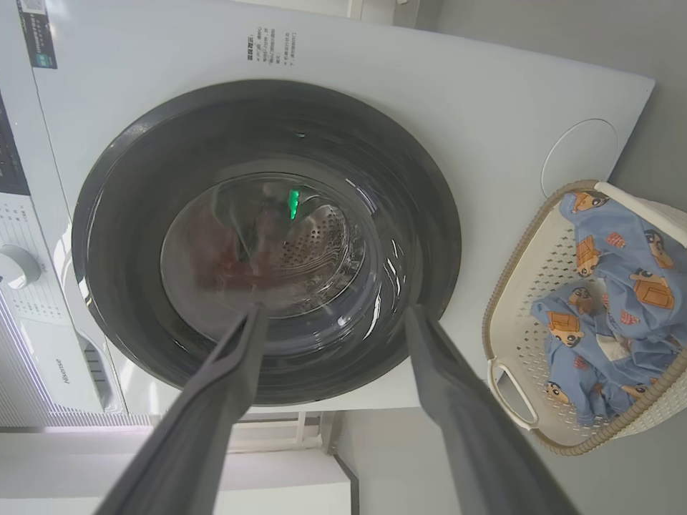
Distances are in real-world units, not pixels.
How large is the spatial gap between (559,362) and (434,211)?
0.27 meters

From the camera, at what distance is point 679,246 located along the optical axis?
0.35m

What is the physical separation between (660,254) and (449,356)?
39.9 centimetres

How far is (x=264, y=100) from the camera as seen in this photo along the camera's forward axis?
0.34 m

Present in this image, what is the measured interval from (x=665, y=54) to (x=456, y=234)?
1.165 feet

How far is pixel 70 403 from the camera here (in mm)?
550

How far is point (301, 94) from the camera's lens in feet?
1.14

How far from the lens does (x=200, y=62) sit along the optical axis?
35.6 cm

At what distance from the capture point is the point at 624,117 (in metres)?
0.47

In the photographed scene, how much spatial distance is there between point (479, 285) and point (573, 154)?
0.699 ft

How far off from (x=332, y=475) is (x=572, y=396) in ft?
5.42

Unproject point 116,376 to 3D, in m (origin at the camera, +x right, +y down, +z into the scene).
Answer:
(-0.367, 0.191, 0.532)

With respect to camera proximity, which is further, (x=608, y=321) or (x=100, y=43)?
(x=608, y=321)

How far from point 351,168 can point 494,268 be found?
284 millimetres

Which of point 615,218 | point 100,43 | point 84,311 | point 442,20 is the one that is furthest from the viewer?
point 442,20

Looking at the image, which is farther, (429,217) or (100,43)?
(429,217)

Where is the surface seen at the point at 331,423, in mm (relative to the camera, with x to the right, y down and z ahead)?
(-70, 946, 1938)

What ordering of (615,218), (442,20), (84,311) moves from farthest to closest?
(442,20) > (84,311) > (615,218)

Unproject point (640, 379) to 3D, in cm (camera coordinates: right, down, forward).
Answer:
(34.2, 14.0, 40.0)

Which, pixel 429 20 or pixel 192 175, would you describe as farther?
pixel 429 20

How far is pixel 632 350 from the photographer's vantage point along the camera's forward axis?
1.339ft

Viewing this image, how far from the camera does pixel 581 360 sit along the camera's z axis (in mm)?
456

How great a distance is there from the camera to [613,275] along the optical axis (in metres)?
0.39
